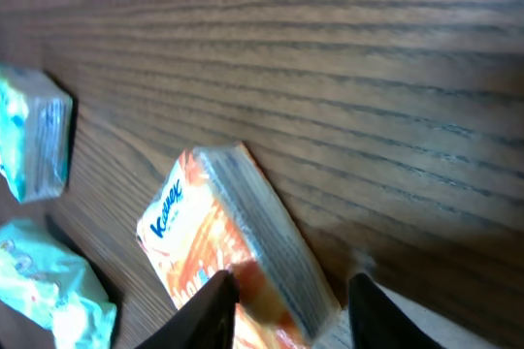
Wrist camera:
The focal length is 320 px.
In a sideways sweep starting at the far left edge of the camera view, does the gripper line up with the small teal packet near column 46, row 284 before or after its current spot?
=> before
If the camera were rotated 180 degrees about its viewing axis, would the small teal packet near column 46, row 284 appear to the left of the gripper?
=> no
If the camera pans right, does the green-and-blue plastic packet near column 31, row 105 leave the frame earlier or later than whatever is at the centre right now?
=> earlier
